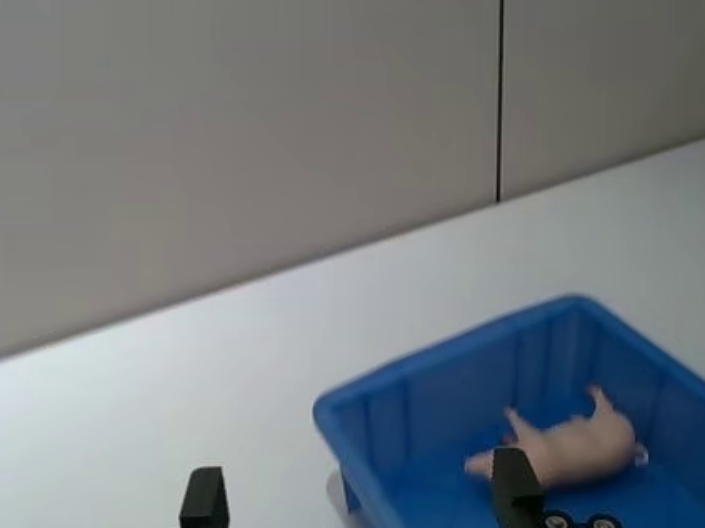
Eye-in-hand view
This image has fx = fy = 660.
<question>Between pixel <692, 182> and pixel <320, 363>, which is further from where the shot was taken?</question>
<answer>Pixel <692, 182></answer>
<question>How far into the scene is pixel <240, 7>, counting from the camera? A rough figure will do. Spell it out.</question>
<answer>Eighteen inches</answer>
<question>Any idea how far pixel <320, 363> is from pixel <692, 182>? A rough figure will do. Spell it out.</question>
<answer>Sixteen inches</answer>
<question>From this vantage point, how far off is pixel <99, 432>? A rough figure will do. Spell it out.</question>
<answer>Seventeen inches</answer>
<question>How far is pixel <94, 144> from where the picture was taken? A rough figure will do. Spell it out.</question>
<answer>Eighteen inches</answer>
